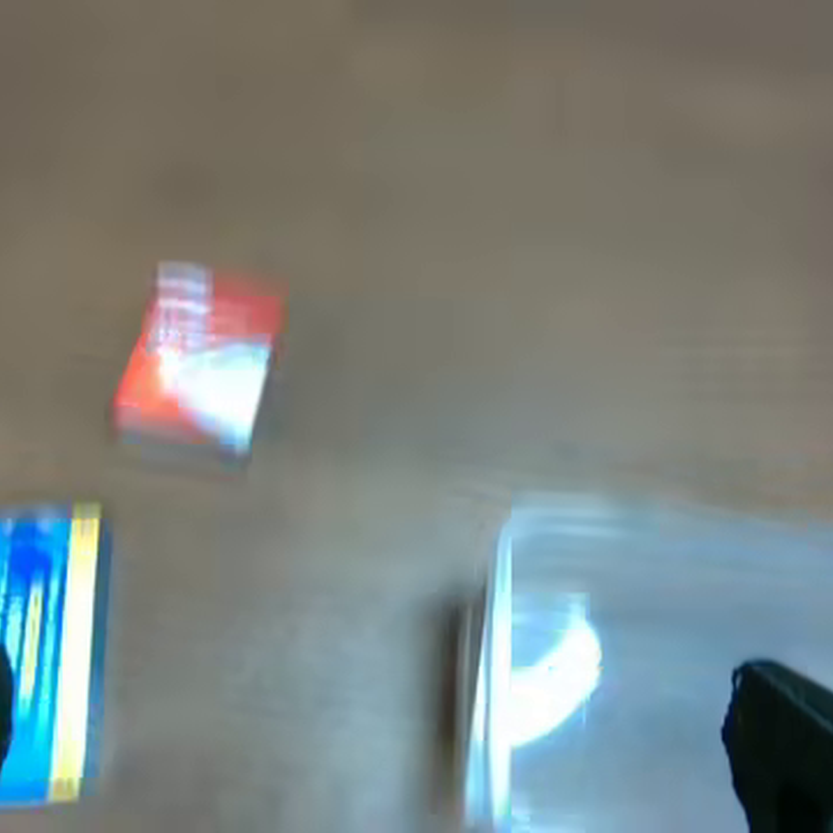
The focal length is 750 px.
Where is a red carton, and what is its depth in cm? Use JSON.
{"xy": [190, 385], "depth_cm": 37.7}
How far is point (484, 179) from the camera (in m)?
0.496
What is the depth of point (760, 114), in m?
0.545
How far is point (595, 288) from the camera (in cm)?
46.4
